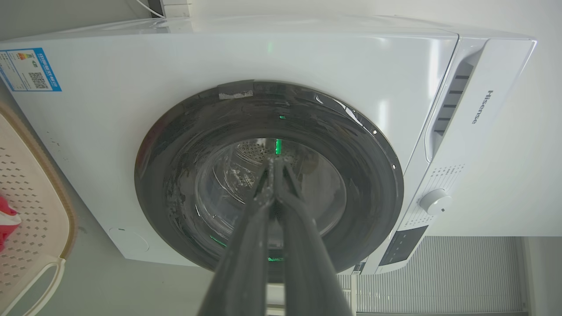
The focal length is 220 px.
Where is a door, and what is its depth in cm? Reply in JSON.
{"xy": [175, 149], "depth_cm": 35.2}
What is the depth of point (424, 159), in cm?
38.8
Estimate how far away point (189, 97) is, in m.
0.302
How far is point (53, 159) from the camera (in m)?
0.432
